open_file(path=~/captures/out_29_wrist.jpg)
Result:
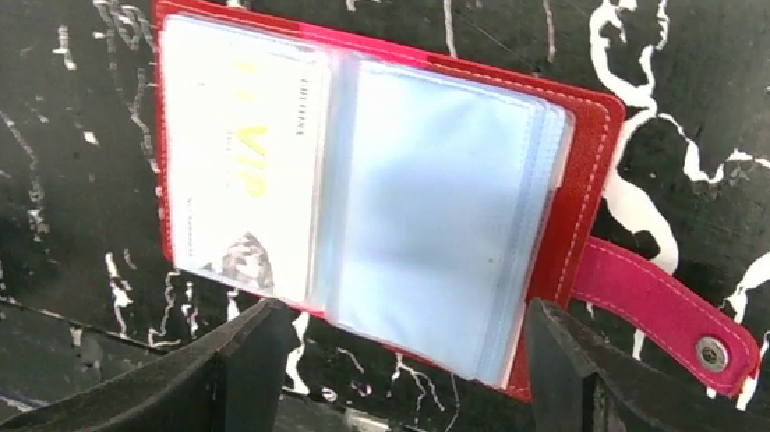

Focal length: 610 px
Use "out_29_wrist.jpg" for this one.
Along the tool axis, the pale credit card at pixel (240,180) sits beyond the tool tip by 7.0 cm.
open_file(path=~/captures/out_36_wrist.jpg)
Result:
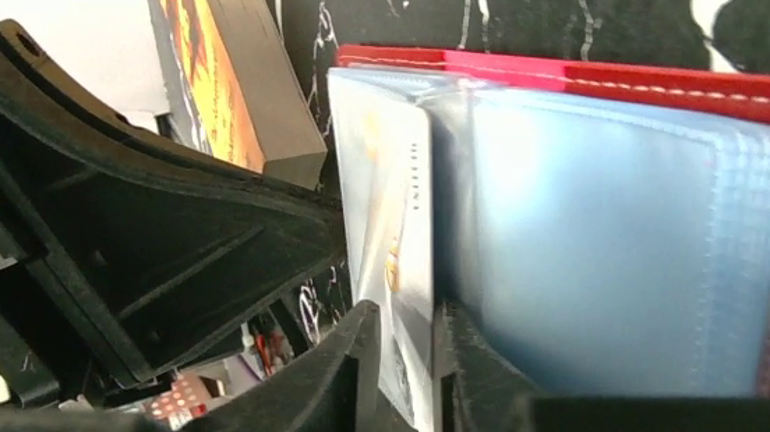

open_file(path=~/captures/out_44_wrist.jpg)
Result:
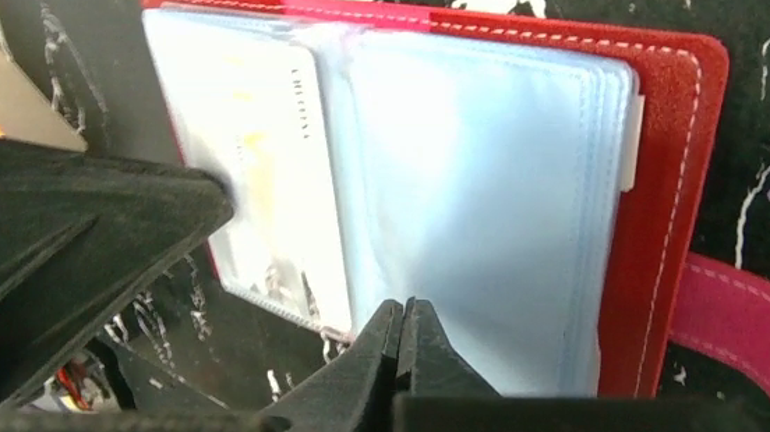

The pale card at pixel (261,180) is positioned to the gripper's left.
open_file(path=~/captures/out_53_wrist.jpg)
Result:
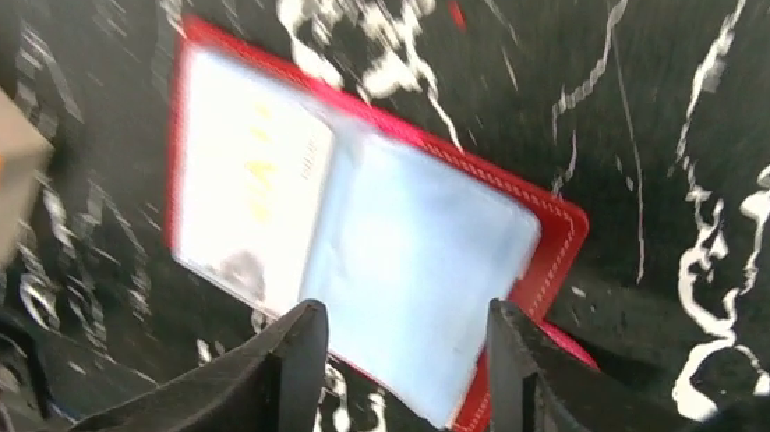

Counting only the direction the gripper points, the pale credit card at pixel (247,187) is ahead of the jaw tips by 7.6 cm.
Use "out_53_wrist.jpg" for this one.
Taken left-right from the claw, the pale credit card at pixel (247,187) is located 6.0 cm to the left.
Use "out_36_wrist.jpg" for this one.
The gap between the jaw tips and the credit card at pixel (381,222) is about 2.3 cm.
